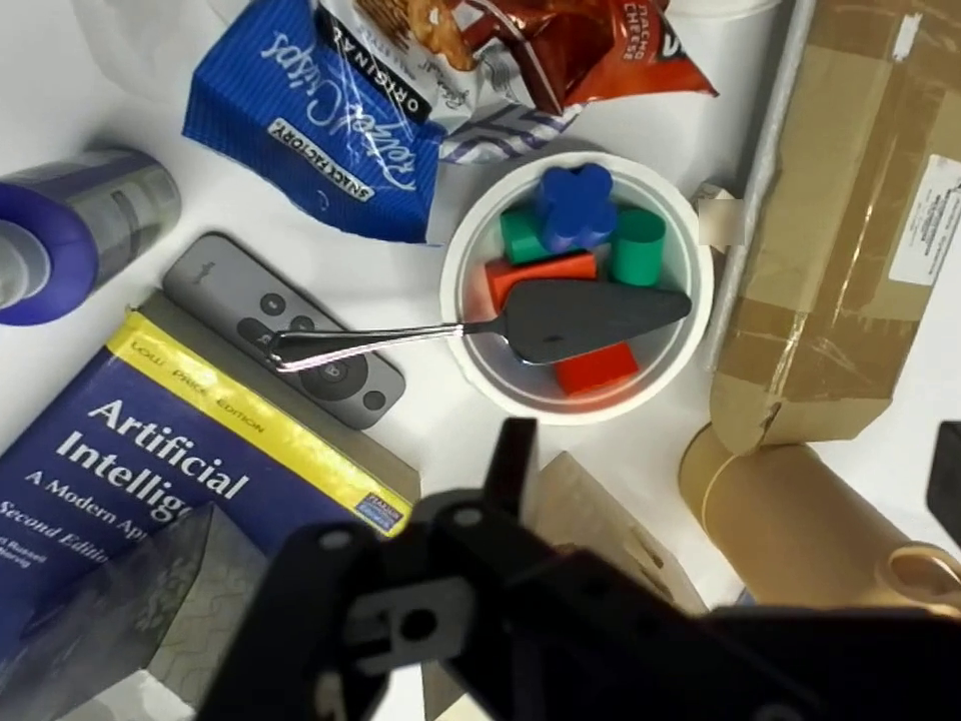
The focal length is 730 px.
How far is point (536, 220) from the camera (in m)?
0.41
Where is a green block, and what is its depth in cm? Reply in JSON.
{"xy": [640, 226], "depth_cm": 40.5}
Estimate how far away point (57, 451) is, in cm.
37.5
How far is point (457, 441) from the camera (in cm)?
47.8
